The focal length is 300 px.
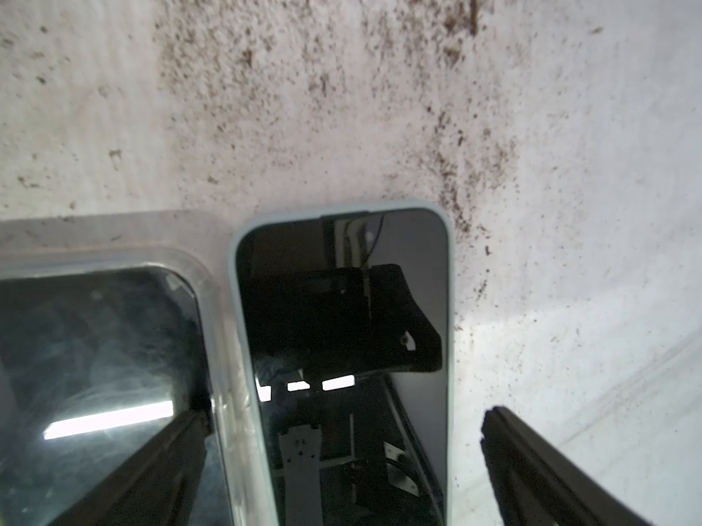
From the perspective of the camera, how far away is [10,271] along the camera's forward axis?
8.1 centimetres

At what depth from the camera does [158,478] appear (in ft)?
0.250

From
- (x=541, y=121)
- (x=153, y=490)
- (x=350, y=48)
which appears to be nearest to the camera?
(x=153, y=490)

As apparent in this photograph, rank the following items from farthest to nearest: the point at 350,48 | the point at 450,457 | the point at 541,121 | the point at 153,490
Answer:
1. the point at 450,457
2. the point at 541,121
3. the point at 350,48
4. the point at 153,490

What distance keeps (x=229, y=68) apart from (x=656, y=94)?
170mm

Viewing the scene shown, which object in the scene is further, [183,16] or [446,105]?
[446,105]

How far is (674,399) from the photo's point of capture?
0.557ft

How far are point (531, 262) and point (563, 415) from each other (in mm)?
83

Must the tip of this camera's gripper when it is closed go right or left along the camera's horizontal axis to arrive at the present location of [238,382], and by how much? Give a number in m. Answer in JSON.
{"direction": "left", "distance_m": 0.039}

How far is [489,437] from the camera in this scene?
3.58 inches

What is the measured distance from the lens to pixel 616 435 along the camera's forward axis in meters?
0.166

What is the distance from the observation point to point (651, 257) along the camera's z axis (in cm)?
14.5

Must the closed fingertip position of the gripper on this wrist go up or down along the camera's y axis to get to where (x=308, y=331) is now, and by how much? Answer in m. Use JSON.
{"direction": "up", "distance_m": 0.026}

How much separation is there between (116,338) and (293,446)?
7.2 cm

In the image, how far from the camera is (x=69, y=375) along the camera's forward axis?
8.9 cm

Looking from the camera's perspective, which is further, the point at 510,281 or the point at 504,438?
the point at 510,281

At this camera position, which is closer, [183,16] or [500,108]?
[183,16]

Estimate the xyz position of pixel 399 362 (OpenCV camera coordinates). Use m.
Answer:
(0.019, 0.037, 0.118)

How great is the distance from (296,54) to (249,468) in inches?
5.56

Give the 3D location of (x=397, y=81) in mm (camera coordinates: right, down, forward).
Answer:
(16, -59, 103)

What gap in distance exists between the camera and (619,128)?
126 mm

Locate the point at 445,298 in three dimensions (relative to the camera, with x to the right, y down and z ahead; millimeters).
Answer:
(37, 13, 118)

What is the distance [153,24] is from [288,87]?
4.1 centimetres

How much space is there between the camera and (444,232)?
0.112 metres

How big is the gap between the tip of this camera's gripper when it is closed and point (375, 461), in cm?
4.3

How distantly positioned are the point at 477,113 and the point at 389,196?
0.044 metres

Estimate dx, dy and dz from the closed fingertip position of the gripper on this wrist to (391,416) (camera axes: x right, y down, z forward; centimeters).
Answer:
(1.9, 0.9, 2.7)
